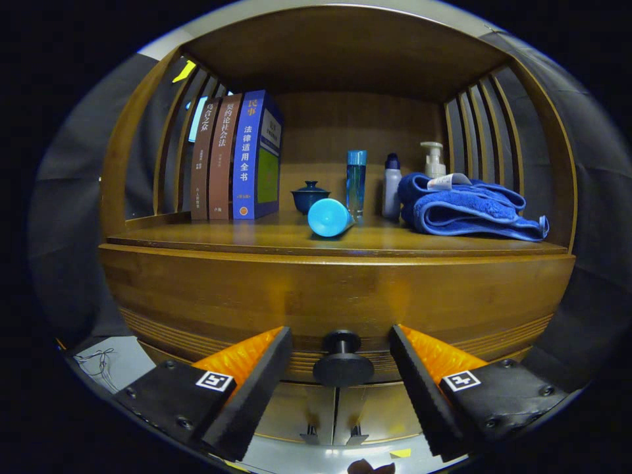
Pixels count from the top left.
- Quick check: how far is the light blue cylinder at (329, 217) from the dark cap at (392, 162)?
(A) 27 cm (B) 13 cm
- A
- is the dark cap at (392, 162) more distant from the lens than the folded blue towel at (469, 209)
(A) Yes (B) No
- A
- Could you estimate how far the surface at (460, 261) is from the camera?
(A) 6 cm (B) 13 cm (C) 9 cm (D) 5 cm
- B
